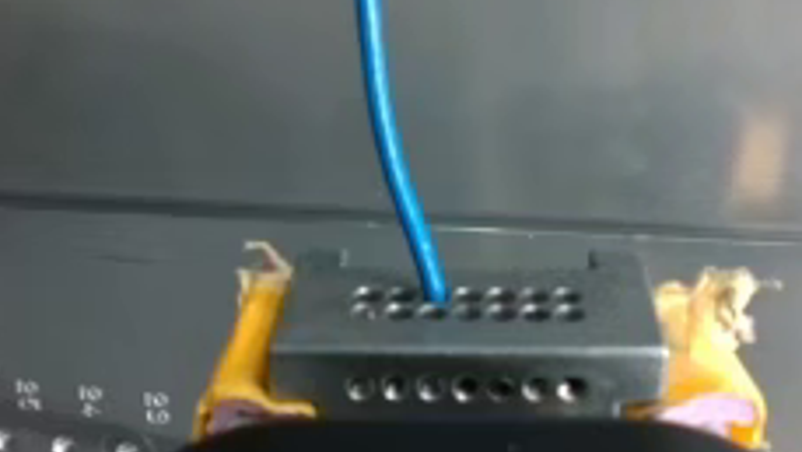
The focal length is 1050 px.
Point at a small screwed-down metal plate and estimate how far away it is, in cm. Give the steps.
Position in the image: (541, 345)
Edge pixels: (278, 334), (660, 334)
Size in pixels = 660 - 278 = 382 px
Physical size ≈ 4.0 cm
Depth = focal length * physical size / size in pixels = 1050 * 4.0 / 382 = 11.0 cm
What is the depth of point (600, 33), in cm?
22.6
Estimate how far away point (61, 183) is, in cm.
27.4
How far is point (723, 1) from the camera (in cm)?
21.7
